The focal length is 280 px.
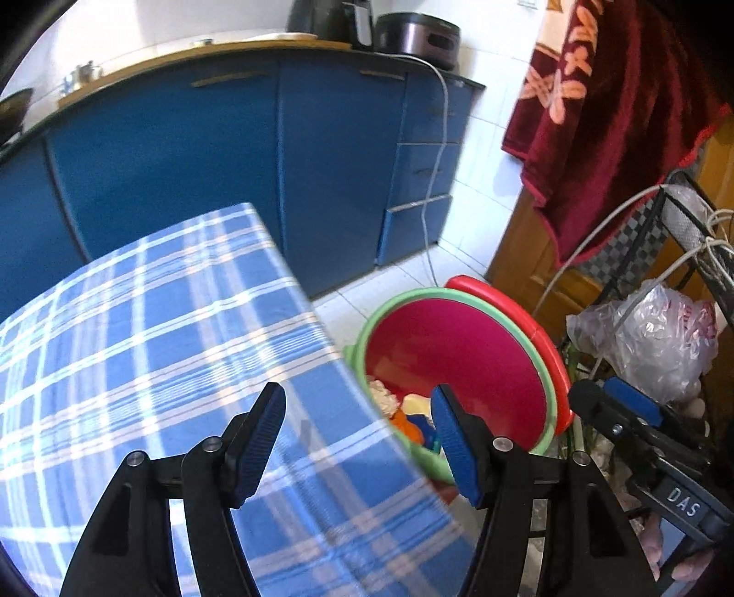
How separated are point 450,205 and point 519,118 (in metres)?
0.549

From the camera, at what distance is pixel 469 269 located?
3.896 ft

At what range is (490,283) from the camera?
1054 mm

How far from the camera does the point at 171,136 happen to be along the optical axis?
1.133ft

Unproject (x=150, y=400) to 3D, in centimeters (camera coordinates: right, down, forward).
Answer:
(-15.5, 6.4, 16.0)

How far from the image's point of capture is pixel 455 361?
421mm

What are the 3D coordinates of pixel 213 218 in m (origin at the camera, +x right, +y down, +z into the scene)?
(-0.189, -0.122, 0.314)

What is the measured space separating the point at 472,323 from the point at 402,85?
2.180ft

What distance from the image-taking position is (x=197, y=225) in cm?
30.3

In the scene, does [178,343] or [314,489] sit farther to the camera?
[178,343]

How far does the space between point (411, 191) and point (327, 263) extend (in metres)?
0.393

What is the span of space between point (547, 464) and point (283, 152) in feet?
2.145

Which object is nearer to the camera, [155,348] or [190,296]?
[155,348]

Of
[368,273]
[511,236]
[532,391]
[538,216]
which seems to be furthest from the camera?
[368,273]

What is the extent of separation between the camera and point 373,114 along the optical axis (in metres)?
0.602

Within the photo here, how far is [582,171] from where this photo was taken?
0.528m

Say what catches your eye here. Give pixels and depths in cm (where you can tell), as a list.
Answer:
- orange scrap [406,424]
- blue checked cloth [160,331]: 20.0 cm
- dark red towel [610,115]

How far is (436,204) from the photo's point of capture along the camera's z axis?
1.052m
